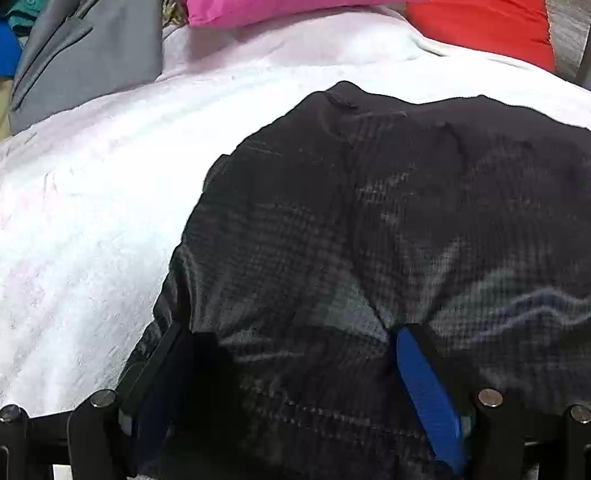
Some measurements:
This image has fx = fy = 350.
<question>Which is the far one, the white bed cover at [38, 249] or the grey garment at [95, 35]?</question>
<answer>The grey garment</answer>
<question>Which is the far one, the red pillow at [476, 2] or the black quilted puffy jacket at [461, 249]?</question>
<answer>The red pillow</answer>
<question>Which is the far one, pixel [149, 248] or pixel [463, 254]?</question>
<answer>Pixel [149, 248]</answer>
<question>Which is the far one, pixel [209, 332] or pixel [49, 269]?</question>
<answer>Pixel [49, 269]</answer>
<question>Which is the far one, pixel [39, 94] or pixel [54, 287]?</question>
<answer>Pixel [39, 94]</answer>
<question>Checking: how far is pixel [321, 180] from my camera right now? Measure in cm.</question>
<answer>16.6 cm</answer>
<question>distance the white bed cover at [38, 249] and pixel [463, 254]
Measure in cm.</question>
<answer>27.5 cm</answer>
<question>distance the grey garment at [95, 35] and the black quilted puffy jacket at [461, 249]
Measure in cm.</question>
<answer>59.9 cm</answer>
